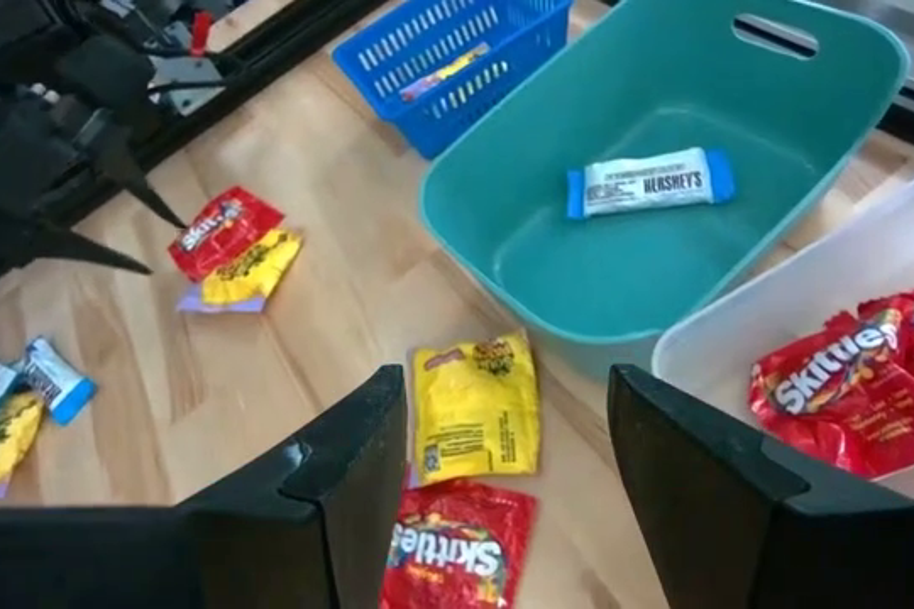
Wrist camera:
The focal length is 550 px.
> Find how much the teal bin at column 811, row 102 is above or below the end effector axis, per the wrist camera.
5.3 centimetres up
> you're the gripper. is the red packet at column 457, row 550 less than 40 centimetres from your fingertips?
yes
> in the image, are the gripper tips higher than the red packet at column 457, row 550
yes
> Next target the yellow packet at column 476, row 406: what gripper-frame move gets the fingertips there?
0.7 centimetres to the left, 8.9 centimetres down and 14.3 centimetres forward
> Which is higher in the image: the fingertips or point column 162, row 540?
the fingertips
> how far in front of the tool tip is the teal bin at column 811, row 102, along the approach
20.4 centimetres
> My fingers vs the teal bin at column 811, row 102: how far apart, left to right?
16.6 centimetres to the right
